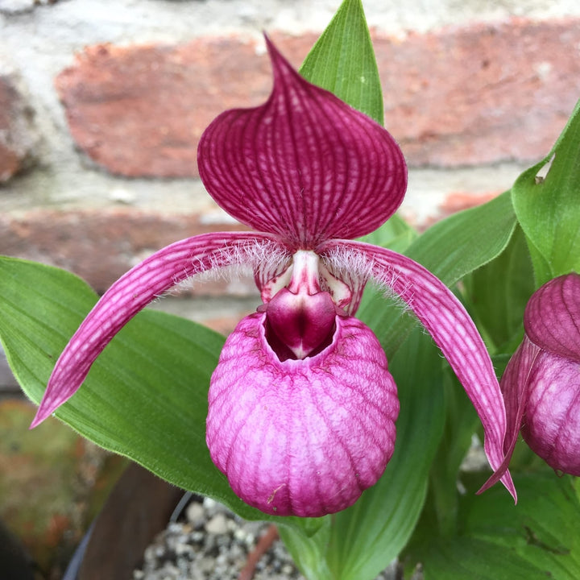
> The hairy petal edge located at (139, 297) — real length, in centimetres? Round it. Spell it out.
six centimetres
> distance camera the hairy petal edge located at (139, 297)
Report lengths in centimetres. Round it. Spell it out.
seventeen centimetres
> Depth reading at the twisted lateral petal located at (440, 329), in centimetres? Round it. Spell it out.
seventeen centimetres
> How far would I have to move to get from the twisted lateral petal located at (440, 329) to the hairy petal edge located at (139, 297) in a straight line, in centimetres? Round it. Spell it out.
six centimetres
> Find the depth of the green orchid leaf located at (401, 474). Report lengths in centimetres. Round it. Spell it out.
twenty-one centimetres
